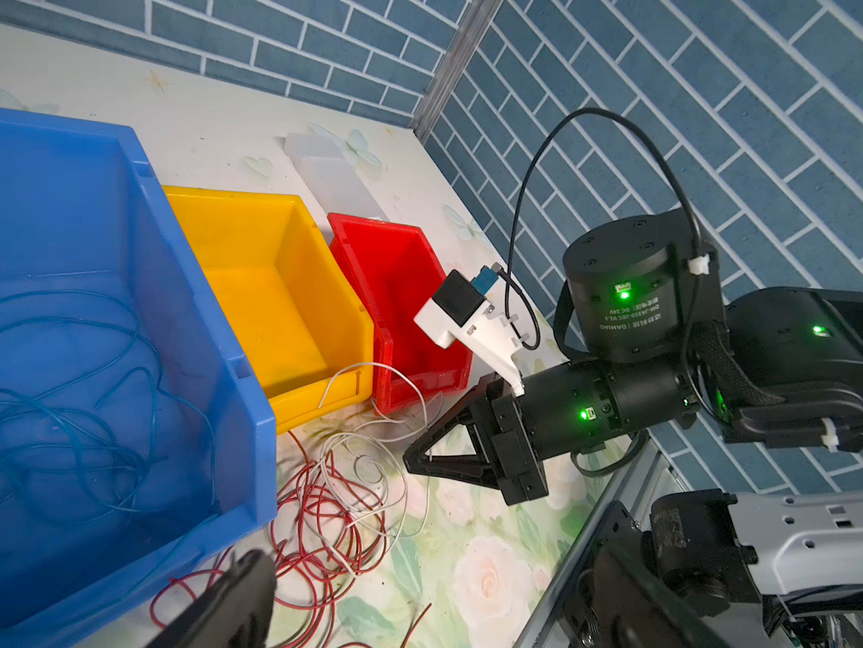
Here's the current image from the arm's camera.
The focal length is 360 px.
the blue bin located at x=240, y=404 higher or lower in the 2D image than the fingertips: higher
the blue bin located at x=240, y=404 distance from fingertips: 13 cm
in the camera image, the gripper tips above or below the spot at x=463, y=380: below
